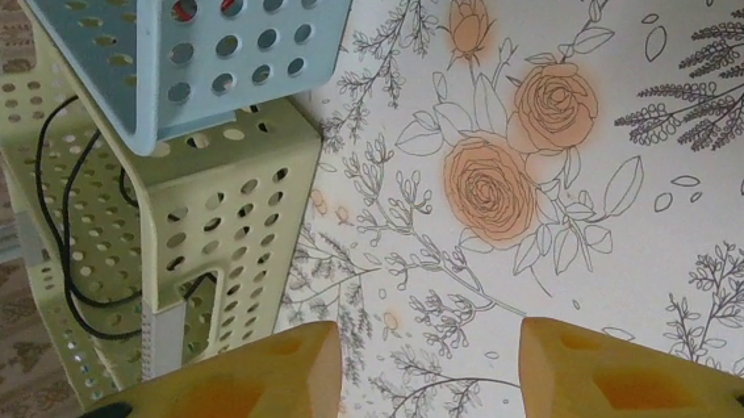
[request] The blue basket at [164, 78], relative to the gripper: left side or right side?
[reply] Left
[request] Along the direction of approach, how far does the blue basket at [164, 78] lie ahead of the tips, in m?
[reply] 0.078 m
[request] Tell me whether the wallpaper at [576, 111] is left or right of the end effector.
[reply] Right
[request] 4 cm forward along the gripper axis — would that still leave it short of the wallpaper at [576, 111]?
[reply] Yes
